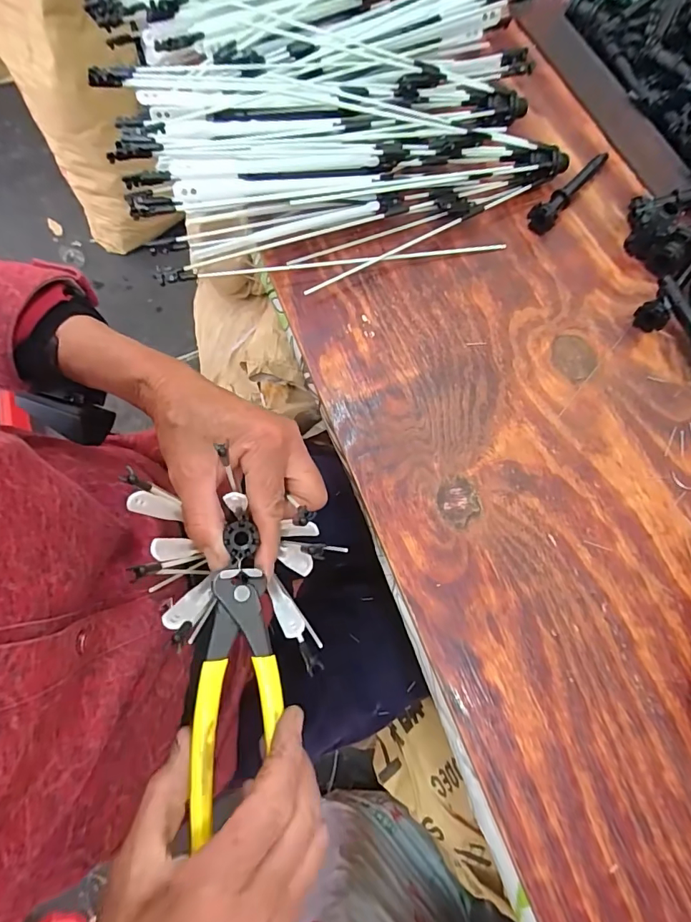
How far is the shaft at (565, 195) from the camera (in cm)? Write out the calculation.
Endpoints: (603, 152), (535, 233)
Real span: about 8.4 cm
Span in the image = sqrt((603 - 535)^2 + (233 - 152)^2) = 106 px
Focal length: about 450 px
Distance = focal length * real span / span in the image = 450 * 8.4 / 106 = 35.7 cm
